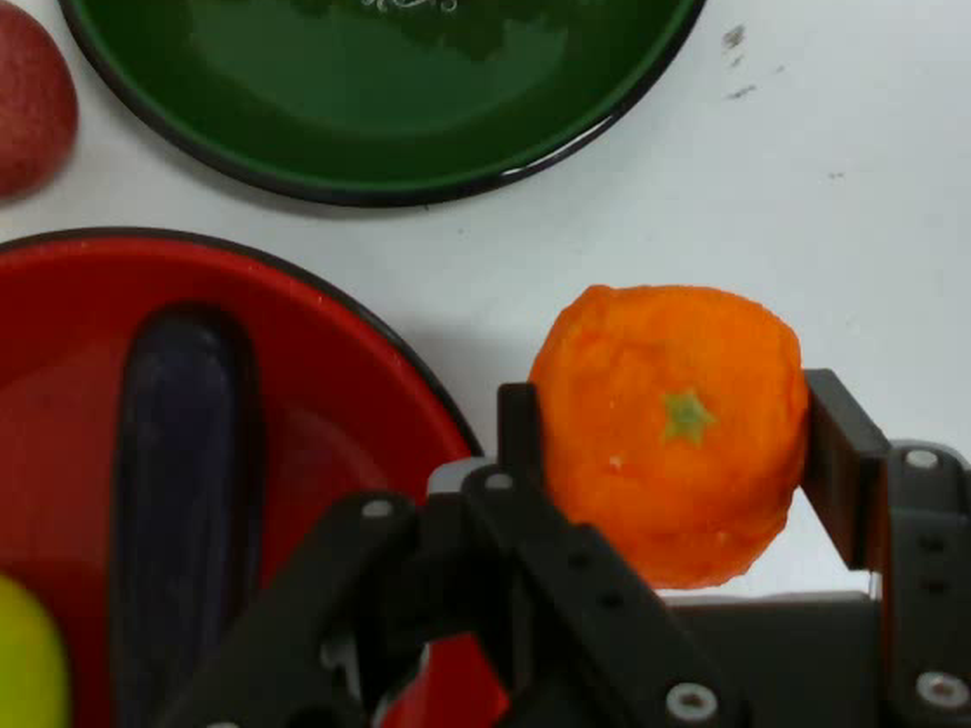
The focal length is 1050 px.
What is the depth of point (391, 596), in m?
0.134
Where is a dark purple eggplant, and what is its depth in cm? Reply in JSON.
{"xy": [188, 485], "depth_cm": 29.0}
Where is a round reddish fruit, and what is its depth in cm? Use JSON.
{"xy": [4, 94], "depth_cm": 30.8}
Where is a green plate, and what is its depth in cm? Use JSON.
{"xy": [395, 87], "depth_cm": 35.5}
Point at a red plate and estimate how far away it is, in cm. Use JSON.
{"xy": [47, 327], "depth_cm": 32.7}
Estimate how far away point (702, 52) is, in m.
0.362
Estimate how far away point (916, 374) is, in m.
0.342
